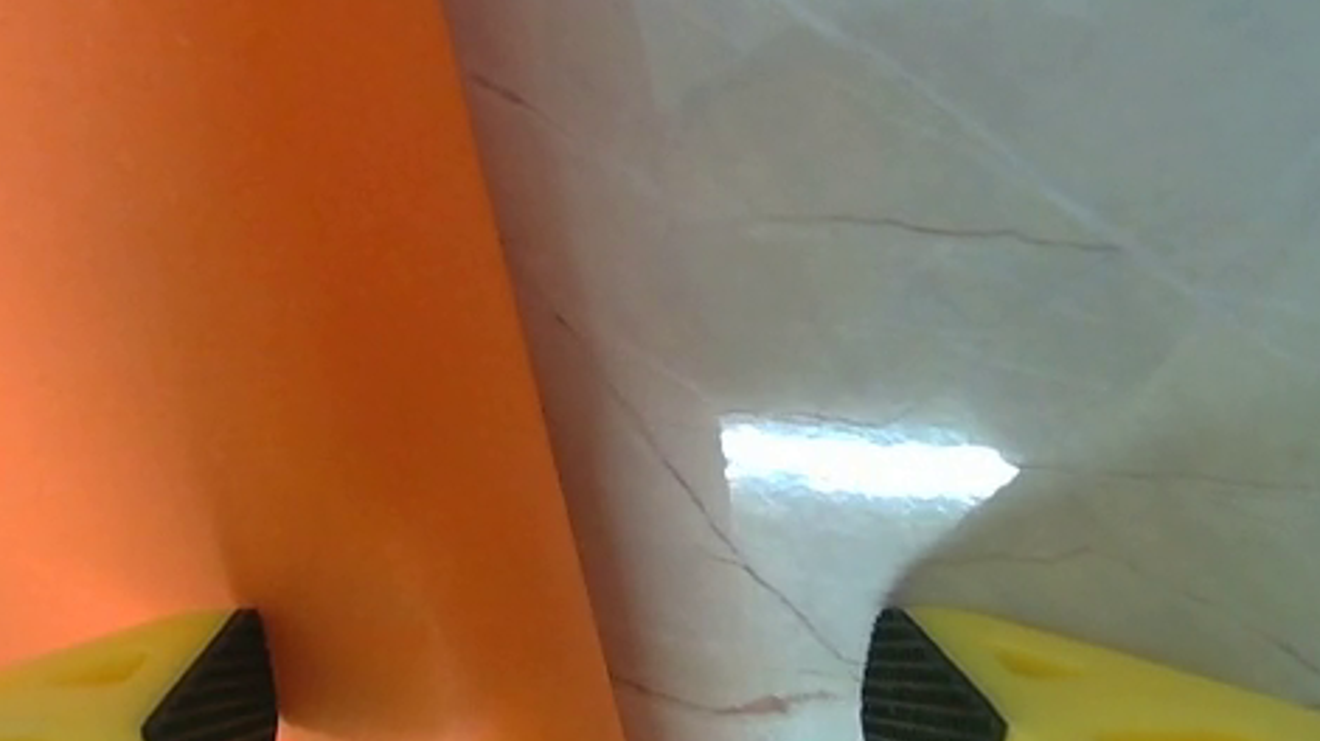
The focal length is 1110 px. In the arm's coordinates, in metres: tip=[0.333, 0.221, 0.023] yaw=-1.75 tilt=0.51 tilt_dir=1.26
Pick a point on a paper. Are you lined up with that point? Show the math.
Paper: at (60, 133)
Going straight down, the gripper lands at: (611, 610)
Gap right in the picture ~ -0.040 m
Gap up in the picture ~ 0.045 m
Picture right, in the arm's axes = (cos(yaw), sin(yaw)) = (cos(-1.75), sin(-1.75)) = (-0.178, -0.984)
Picture up, in the arm's axes = (-sin(yaw), cos(yaw)) = (0.984, -0.178)
Move = gap right * picture right + gap up * picture up = -0.040 * (-0.178, -0.984) + 0.045 * (0.984, -0.178) = (0.051, 0.031) m
Target = tip + move = (0.333, 0.221) + (0.051, 0.031) = (0.384, 0.252) m
Distance to move = sqrt(0.051**2 + 0.031**2) = 0.060 m
Lined up (within 0.02 m)? 0.060 >= 0.02, so no
